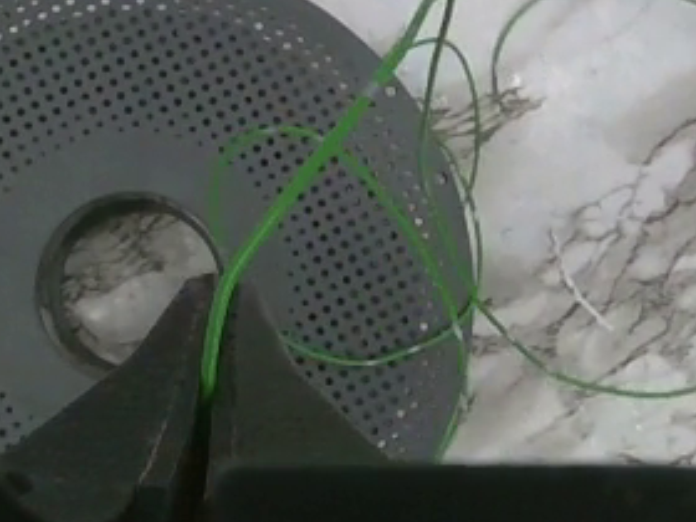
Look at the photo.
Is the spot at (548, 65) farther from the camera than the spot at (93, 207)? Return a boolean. True
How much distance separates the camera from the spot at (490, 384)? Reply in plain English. 36.3 centimeters.
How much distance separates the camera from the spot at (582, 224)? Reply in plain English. It's 37.1 centimeters away.
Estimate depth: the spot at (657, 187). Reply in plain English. It's about 37.7 centimeters away.
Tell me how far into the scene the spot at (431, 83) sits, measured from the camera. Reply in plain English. It's about 36.2 centimeters away.
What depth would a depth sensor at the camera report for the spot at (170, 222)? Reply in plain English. Roughly 34.5 centimeters.
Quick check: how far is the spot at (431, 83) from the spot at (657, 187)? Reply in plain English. roughly 9.5 centimeters
